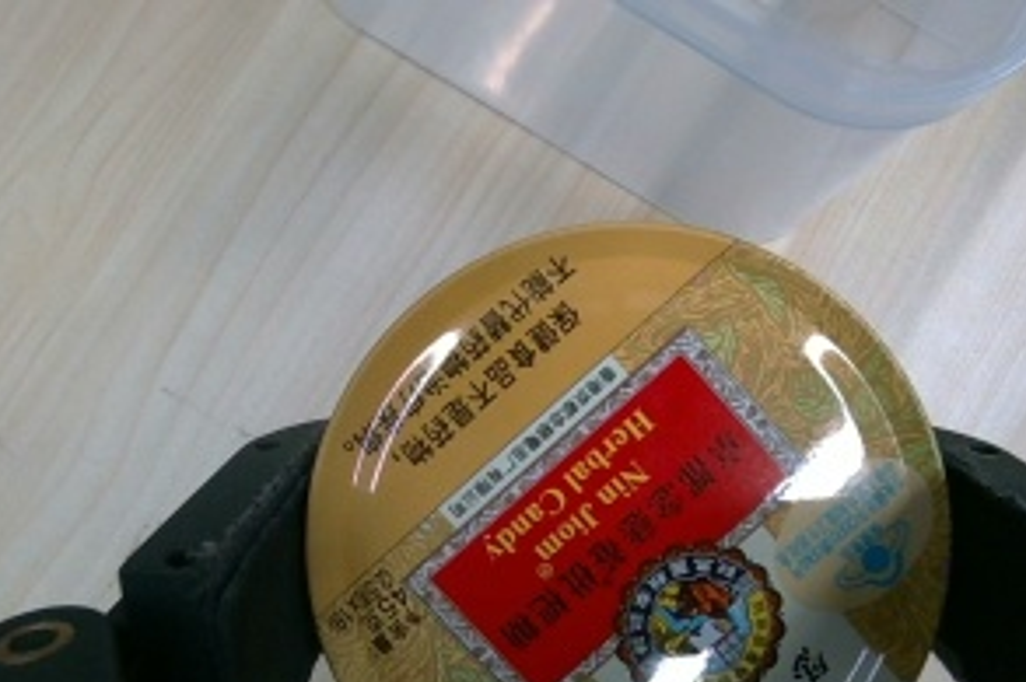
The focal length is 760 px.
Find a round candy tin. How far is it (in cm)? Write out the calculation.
Position in the image: (632, 508)
Edge pixels: (309, 529), (947, 529)
Apparent size = 947 - 309 = 638 px
True size ≈ 6.6 cm
Distance from the camera = focal length × true size / apparent size = 760 × 6.6 / 638 = 7.9 cm
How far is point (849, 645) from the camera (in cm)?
7.8
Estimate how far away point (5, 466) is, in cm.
22.1
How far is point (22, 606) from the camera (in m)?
0.218
